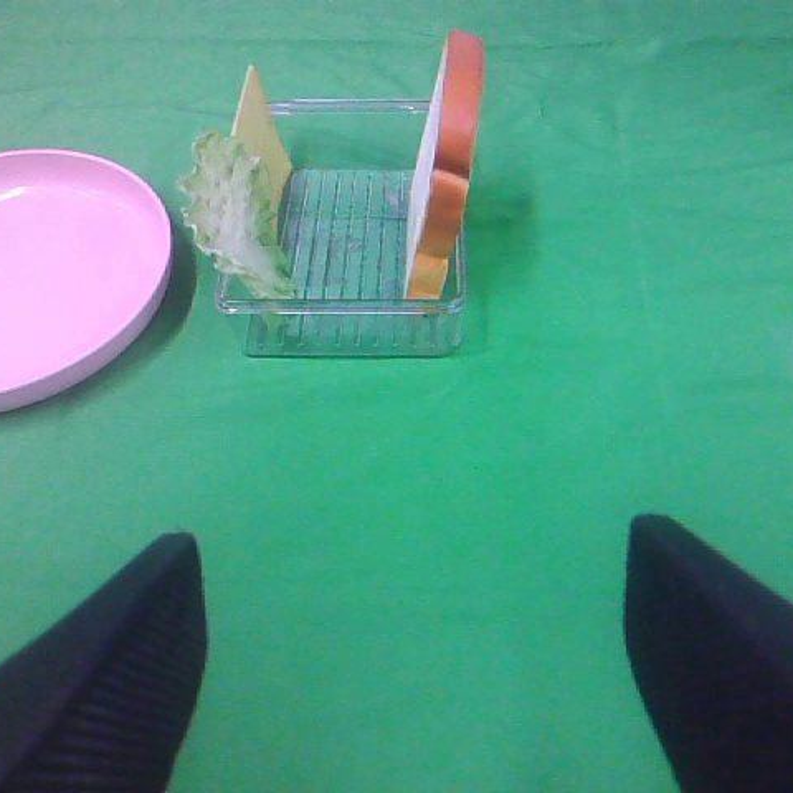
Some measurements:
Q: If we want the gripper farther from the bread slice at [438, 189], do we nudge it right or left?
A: left
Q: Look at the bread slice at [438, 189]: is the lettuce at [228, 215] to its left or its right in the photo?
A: left
